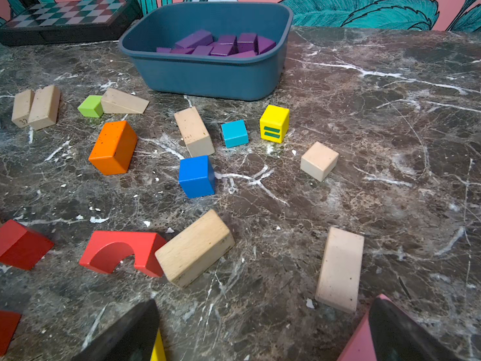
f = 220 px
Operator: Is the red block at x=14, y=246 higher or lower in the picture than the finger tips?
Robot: Higher.
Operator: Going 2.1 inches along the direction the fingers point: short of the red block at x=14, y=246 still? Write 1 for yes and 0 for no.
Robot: 1
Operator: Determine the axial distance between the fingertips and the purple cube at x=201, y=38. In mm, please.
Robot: ~387 millimeters.
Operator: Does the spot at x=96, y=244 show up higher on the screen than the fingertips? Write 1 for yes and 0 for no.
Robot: 1.
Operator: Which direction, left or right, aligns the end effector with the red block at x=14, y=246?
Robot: Left.
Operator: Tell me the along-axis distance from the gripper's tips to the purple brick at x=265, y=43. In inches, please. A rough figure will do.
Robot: ~14 inches.
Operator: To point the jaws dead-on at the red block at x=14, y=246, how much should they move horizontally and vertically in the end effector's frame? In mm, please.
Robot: Left 224 millimeters, down 44 millimeters.
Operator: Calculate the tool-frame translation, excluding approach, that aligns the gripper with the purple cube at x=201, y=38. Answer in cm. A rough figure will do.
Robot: Left 11 centimeters, up 14 centimeters.
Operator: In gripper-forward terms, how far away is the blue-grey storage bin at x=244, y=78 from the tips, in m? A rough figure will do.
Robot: ~0.26 meters.
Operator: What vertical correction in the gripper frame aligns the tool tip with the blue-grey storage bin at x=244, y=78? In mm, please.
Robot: Up 81 millimeters.
